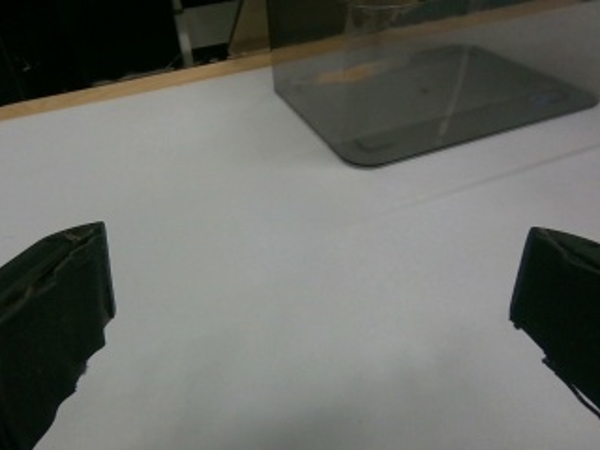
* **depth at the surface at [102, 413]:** 154 millimeters.
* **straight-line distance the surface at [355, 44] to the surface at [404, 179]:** 88 millimeters.
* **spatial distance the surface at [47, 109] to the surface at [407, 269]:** 383 millimeters.
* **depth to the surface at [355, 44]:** 226 millimeters.
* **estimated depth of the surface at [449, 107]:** 266 millimeters.
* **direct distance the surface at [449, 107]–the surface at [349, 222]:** 104 millimeters.
